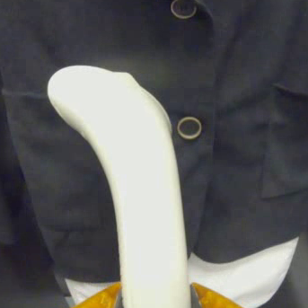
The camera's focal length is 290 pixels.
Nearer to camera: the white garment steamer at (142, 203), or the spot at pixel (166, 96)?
white garment steamer at (142, 203)
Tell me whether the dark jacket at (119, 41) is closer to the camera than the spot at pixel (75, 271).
Yes.
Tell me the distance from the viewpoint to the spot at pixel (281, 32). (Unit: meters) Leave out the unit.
0.247
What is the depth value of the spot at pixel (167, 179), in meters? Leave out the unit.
0.133
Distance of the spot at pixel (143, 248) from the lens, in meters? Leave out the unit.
0.119
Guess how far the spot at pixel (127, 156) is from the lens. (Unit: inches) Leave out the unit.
5.2
